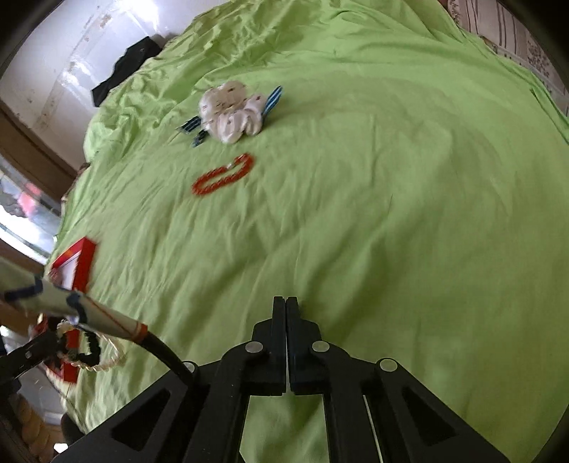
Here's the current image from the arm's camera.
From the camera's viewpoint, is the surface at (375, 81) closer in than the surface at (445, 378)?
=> no
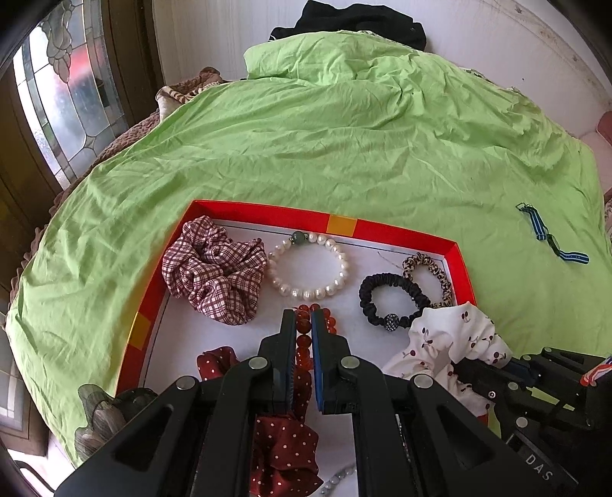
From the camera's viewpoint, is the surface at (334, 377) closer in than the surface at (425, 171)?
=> yes
